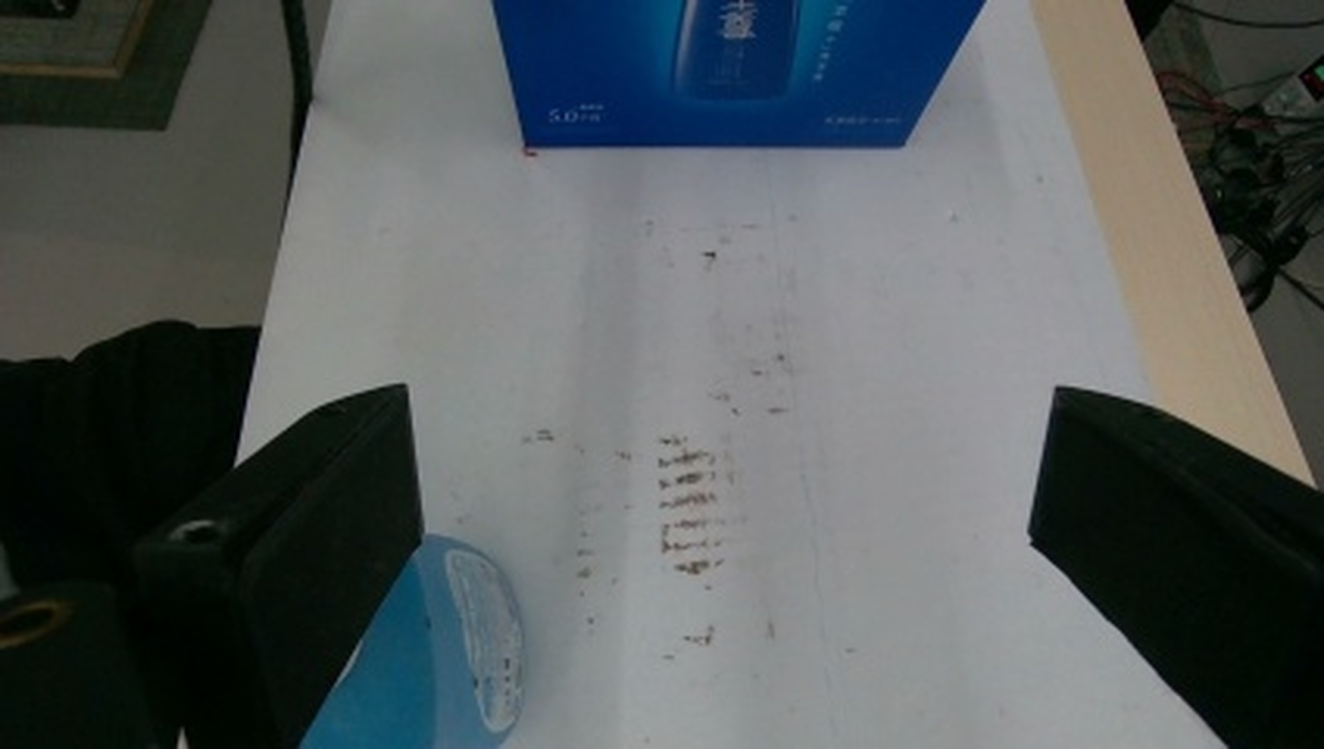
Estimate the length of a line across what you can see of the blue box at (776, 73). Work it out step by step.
True size ≈ 24.1 cm
Endpoints: (510, 73), (941, 73)
Size in pixels = 941 - 510 = 431 px
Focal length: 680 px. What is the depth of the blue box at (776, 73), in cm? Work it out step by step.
Distance = focal length * true size / size in pixels = 680 * 24.1 / 431 = 38.0 cm
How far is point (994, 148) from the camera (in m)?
0.442
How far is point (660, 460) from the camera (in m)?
0.360
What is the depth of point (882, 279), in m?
0.404
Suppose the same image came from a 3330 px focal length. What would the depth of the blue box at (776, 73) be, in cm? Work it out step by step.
Distance = focal length * true size / size in pixels = 3330 * 24.1 / 431 = 186.2 cm
